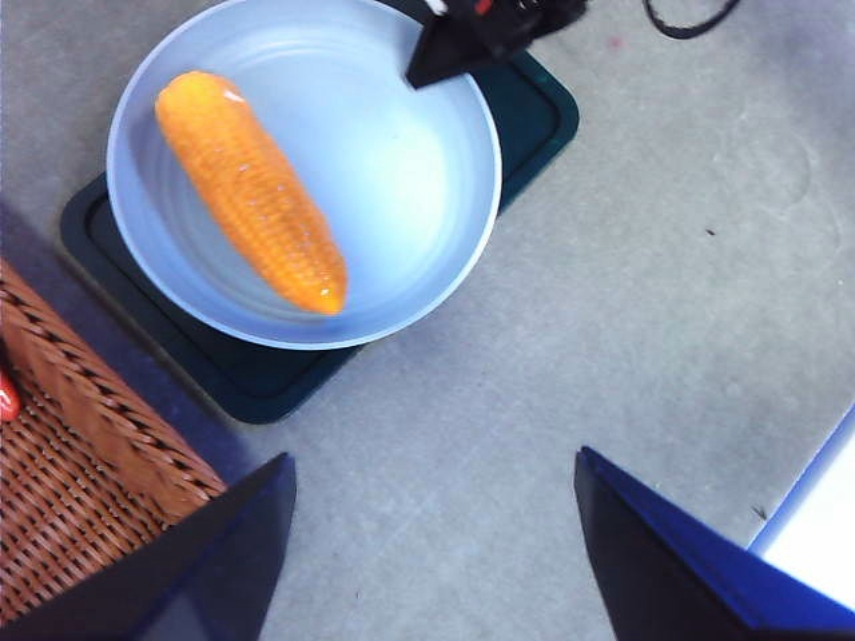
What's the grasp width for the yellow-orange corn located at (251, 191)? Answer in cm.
4.6 cm

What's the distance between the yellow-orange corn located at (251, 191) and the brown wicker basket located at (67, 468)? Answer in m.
0.163 m

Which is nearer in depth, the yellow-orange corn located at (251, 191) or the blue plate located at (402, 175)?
The yellow-orange corn

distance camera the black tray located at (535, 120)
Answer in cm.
37.5 cm

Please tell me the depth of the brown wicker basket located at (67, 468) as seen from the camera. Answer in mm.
299 mm

